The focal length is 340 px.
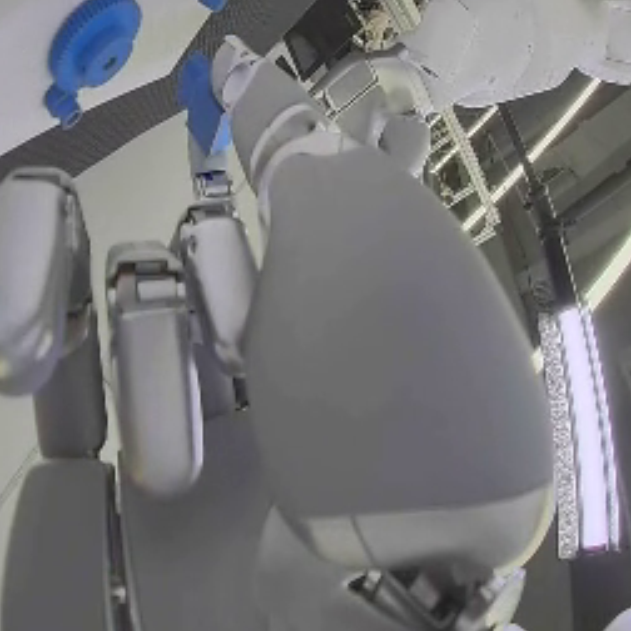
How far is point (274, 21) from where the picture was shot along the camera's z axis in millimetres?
470

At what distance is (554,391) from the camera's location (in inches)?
22.66

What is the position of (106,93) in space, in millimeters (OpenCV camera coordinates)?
(-182, -144, 229)

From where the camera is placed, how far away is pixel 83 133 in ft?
0.895

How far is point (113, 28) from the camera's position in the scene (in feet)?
0.459

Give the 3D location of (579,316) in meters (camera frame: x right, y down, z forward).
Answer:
(0.526, 0.033, 0.577)

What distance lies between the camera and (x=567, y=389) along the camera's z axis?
0.564 meters

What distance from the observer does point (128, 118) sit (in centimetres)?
34.7

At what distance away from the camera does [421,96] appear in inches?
9.21

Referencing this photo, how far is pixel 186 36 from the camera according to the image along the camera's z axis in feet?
0.856

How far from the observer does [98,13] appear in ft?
0.402

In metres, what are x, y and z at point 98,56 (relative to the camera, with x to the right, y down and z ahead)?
(-0.122, -0.109, 0.140)
